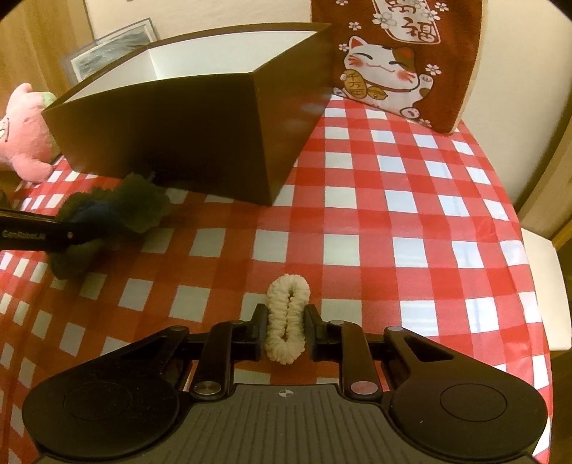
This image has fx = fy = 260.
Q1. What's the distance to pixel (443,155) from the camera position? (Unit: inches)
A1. approx. 10.4 inches

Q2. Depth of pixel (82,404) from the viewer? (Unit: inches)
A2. approx. 1.6 inches

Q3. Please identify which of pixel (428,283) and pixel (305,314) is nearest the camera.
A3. pixel (305,314)

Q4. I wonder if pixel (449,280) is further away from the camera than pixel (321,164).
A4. no

